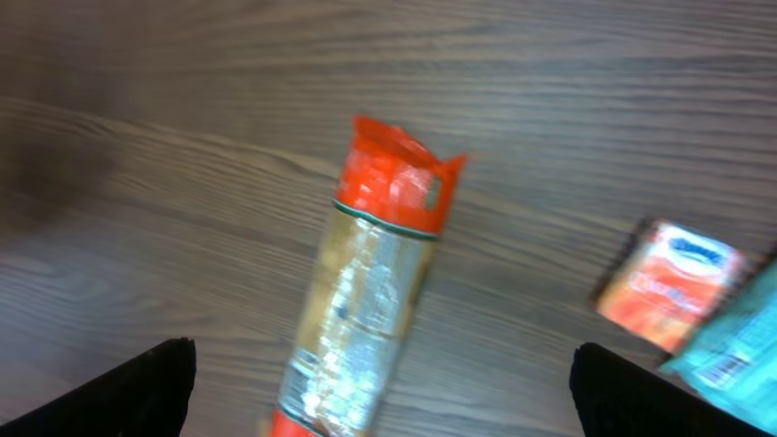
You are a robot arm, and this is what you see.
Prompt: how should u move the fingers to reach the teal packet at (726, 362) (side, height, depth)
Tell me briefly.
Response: I'd say 8.5 inches to the right, 4.6 inches down and 4.6 inches forward.

